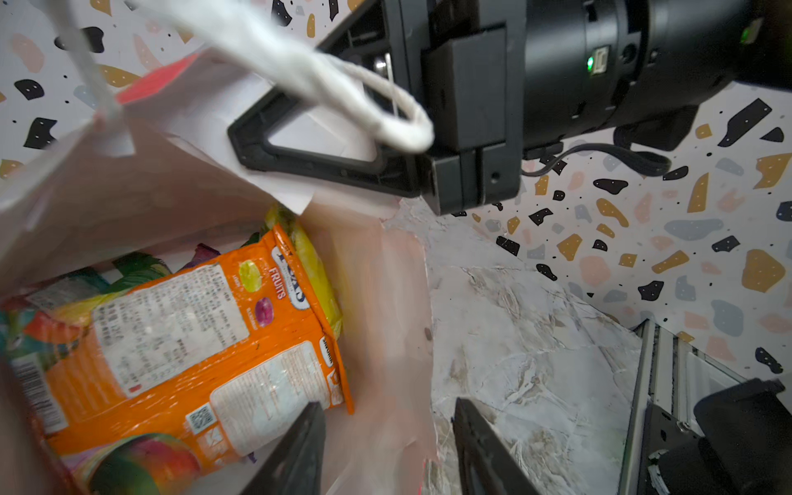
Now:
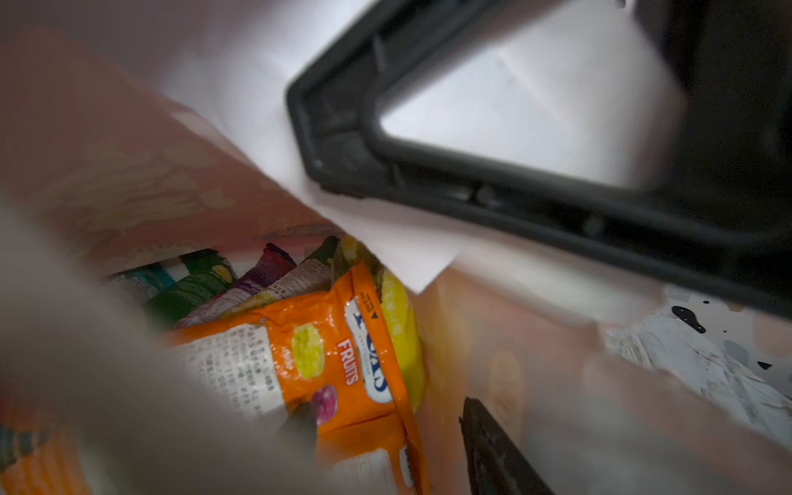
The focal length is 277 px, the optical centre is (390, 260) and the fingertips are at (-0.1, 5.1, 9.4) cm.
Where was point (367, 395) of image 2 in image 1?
[292, 305]
